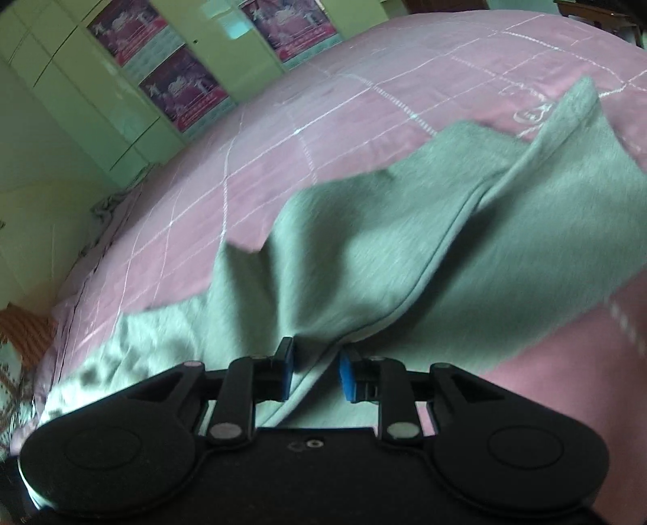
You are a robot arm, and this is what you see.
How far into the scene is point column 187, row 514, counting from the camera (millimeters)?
~33 mm
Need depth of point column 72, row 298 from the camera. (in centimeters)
~81.2 cm
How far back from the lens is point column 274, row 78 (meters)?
~1.531 m
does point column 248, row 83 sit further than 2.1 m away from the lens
no
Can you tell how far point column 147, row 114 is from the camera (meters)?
~1.476 m
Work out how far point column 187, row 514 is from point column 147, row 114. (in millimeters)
~2098 mm
